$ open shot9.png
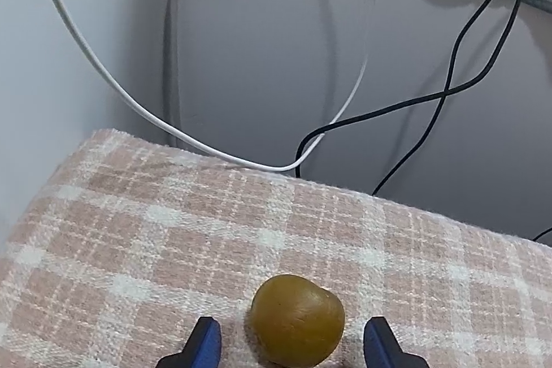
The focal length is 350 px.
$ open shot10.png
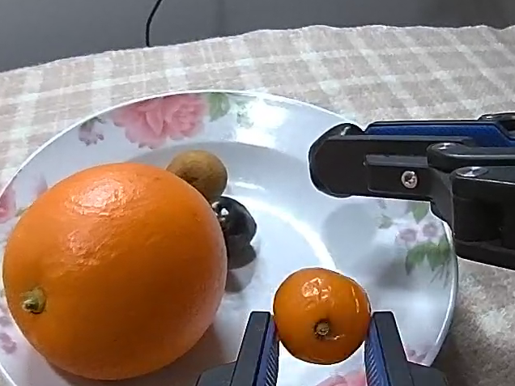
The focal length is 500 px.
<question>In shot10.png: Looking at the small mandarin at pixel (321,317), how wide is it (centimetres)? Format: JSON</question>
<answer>{"answer_cm": 2.3}</answer>
